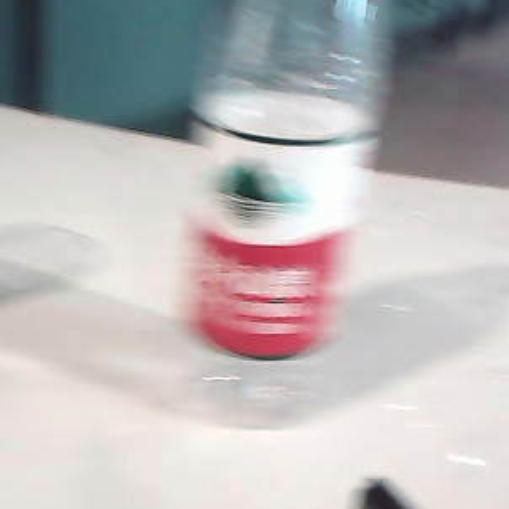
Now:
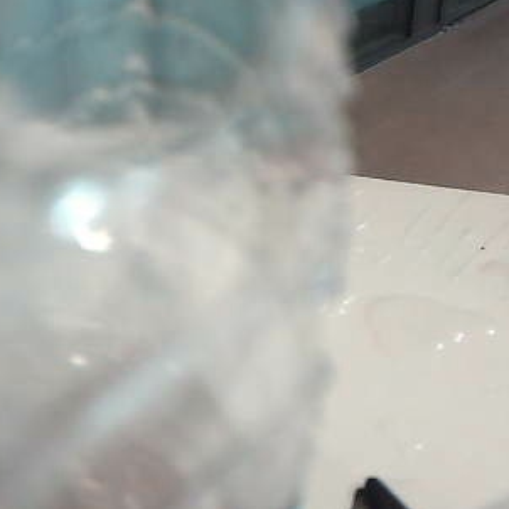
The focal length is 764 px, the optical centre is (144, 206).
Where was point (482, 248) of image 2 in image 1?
[387, 197]
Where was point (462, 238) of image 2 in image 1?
[376, 192]
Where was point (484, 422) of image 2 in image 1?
[388, 257]
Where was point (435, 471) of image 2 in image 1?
[367, 271]
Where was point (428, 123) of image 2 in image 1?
hidden
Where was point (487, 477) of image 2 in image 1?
[389, 273]
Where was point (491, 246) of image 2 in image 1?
[391, 196]
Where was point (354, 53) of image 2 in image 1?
hidden
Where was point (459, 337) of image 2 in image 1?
[376, 230]
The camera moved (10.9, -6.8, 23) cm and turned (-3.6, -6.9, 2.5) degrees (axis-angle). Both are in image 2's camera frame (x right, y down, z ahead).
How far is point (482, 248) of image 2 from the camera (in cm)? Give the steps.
In image 1: (387, 197)
Lens distortion: small
With the camera's turn undone = (387, 197) rotated by (3.6, 6.9, -2.5) degrees = (492, 134)
Shift in y = 134 - 248 = -114 px
Pixels from centre = 134 - 206 = -72 px
Depth = (focal length × move down - pixels from centre × move ahead) / shift = (764 × (-6.8) - (-72) × 23) / (-114) = (-5195.2 - (-1656)) / (-114) = -3539.2 / (-114) = 31.0 cm
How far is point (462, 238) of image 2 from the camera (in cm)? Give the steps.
In image 1: (376, 192)
Lens distortion: small
With the camera's turn undone = (376, 192) rotated by (3.6, 6.9, -2.5) degrees = (480, 129)
Shift in y = 129 - 238 = -109 px
Pixels from centre = 129 - 206 = -77 px
Depth = (focal length × move down - pixels from centre × move ahead) / shift = (764 × (-6.8) - (-77) × 23) / (-109) = (-5195.2 - (-1771)) / (-109) = -3424.2 / (-109) = 31.4 cm
